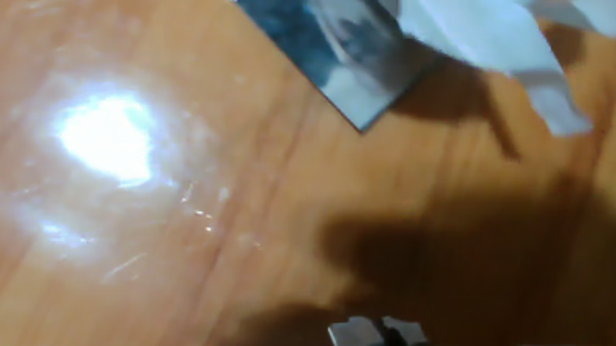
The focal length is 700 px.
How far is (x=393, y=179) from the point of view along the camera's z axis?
36.4 centimetres

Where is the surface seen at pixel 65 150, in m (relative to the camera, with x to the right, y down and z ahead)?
(-0.120, -0.011, 0.340)

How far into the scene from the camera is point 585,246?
37.8 centimetres

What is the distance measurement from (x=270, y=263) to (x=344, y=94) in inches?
3.68

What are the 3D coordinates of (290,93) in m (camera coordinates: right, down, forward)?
(-0.009, -0.041, 0.357)

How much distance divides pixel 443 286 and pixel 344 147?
8.8 cm

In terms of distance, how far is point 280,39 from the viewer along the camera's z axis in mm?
354

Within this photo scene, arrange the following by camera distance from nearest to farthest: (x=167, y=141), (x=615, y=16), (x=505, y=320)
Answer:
(x=615, y=16), (x=167, y=141), (x=505, y=320)

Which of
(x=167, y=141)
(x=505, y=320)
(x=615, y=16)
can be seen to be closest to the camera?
(x=615, y=16)

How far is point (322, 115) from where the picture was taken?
359mm

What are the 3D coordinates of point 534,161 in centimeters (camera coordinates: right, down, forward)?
(11.7, -0.6, 37.5)

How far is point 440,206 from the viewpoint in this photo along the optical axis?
36.7 cm

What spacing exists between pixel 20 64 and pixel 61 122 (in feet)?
0.114

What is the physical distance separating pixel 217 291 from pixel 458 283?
12.4cm

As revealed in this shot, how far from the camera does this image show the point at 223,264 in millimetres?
350

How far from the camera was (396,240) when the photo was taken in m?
0.363

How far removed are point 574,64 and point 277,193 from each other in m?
0.169

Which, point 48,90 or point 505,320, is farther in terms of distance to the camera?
point 505,320

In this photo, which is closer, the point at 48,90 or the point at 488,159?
the point at 48,90

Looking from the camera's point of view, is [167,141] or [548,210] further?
[548,210]

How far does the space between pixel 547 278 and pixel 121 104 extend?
0.774ft

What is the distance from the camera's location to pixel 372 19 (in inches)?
14.19

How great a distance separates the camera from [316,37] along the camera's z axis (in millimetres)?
357
